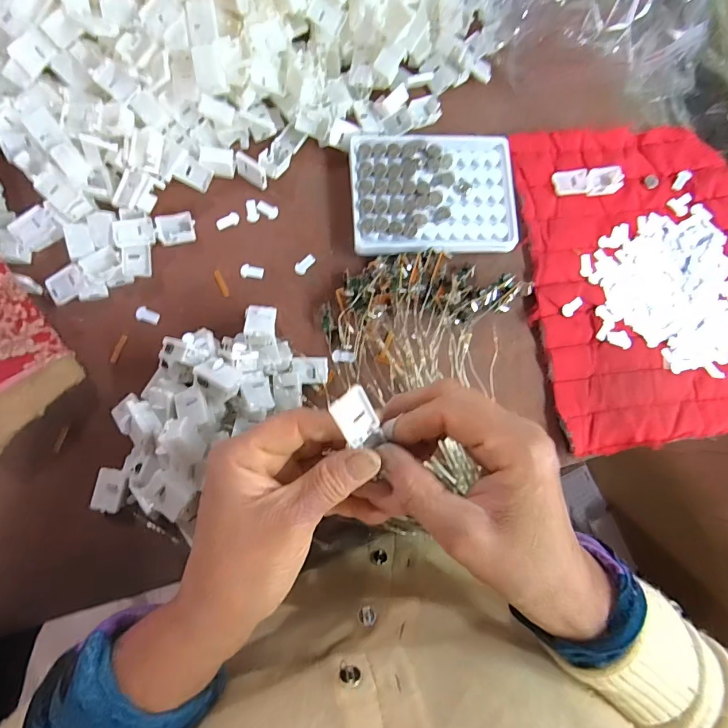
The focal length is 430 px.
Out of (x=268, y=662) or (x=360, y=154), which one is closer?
(x=268, y=662)

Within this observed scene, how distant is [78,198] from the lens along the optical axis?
0.312 metres

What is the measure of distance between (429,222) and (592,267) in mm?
143

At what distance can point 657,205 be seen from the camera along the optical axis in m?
0.376

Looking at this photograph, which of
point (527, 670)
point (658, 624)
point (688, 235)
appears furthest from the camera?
point (688, 235)

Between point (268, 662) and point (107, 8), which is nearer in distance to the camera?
point (268, 662)

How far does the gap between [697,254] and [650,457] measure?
1.654 feet

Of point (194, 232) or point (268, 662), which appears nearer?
point (268, 662)

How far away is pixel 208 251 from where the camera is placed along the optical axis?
341 millimetres

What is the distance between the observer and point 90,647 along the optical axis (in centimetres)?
21.0

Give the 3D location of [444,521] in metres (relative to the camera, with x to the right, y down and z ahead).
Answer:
(0.037, 0.072, 0.198)

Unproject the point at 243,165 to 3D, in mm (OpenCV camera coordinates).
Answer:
(-95, -156, 339)

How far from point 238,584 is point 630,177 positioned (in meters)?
0.433

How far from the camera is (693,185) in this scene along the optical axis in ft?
1.235

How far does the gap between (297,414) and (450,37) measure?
35.4cm

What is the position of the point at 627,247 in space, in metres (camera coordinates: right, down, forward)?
(0.223, -0.099, 0.366)

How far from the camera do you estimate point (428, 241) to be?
0.344 m

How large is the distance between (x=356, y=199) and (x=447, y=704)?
1.075 ft

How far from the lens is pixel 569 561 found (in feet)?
0.658

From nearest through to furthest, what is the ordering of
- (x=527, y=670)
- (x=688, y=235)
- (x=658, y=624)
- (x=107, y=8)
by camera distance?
(x=527, y=670) → (x=658, y=624) → (x=107, y=8) → (x=688, y=235)

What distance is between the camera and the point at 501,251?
1.155 feet

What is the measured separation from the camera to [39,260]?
33.1 cm

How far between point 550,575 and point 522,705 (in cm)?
7.1
